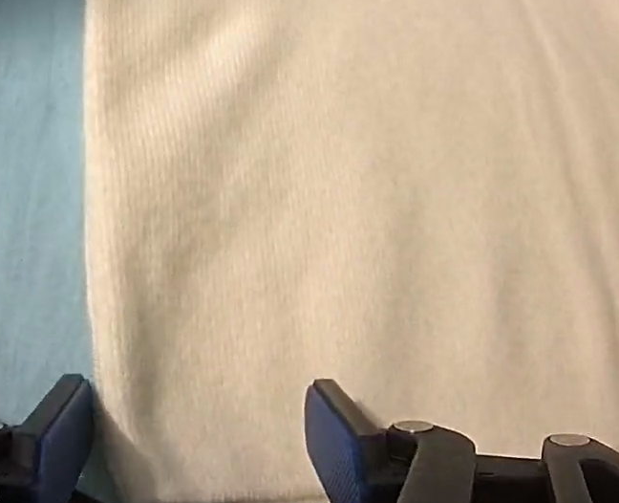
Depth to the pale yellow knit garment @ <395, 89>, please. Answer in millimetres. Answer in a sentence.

The image puts the pale yellow knit garment @ <395, 89> at a depth of 255 millimeters.

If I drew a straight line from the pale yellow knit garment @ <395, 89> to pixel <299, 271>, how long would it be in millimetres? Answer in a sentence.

The distance separating the pale yellow knit garment @ <395, 89> and pixel <299, 271> is roughly 86 millimeters.

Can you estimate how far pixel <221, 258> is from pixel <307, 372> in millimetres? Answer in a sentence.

The 3D distance between pixel <307, 372> and pixel <221, 258> comes to 40 millimeters.

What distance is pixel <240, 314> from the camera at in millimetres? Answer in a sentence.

From the lens, pixel <240, 314> is about 194 millimeters away.

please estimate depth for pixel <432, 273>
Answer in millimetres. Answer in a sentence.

Measured from the camera, pixel <432, 273> is 232 millimeters away.

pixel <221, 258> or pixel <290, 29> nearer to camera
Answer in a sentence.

Of pixel <290, 29> and pixel <221, 258>, the one nearer the lens is pixel <221, 258>.

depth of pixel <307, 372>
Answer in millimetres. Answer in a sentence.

The z-distance from the camera to pixel <307, 372> is 197 millimeters.

